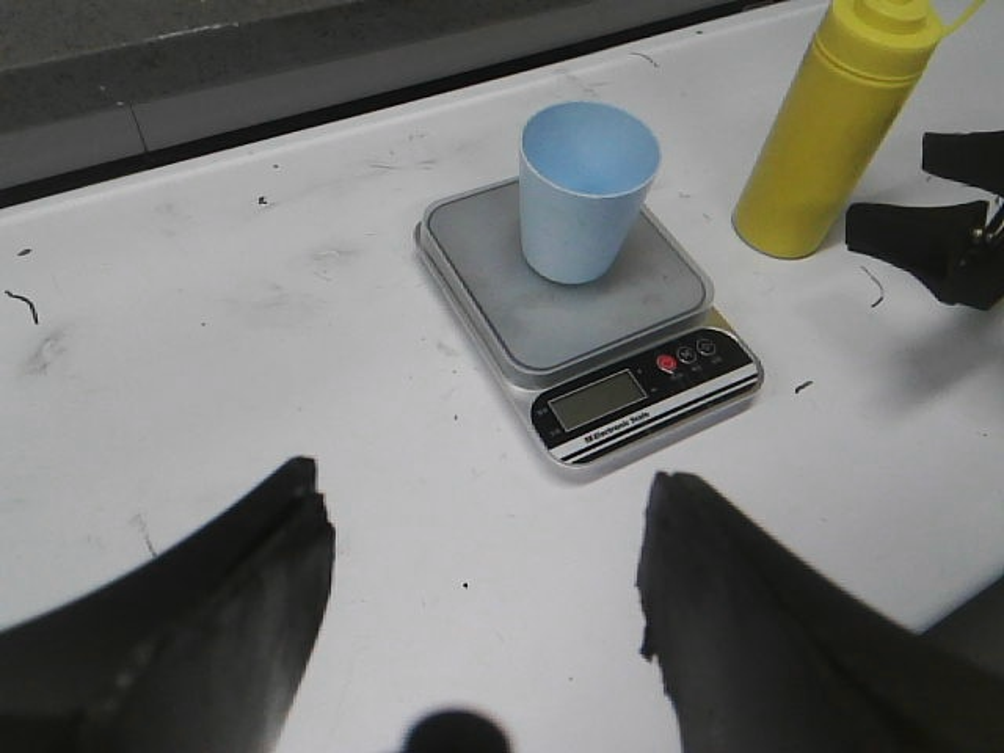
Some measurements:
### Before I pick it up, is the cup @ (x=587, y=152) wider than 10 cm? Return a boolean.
false

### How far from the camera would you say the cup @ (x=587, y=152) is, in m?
0.44 m

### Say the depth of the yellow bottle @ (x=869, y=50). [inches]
16 in

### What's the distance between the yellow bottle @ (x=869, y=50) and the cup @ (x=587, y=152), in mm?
156 mm

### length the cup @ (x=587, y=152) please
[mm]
98 mm

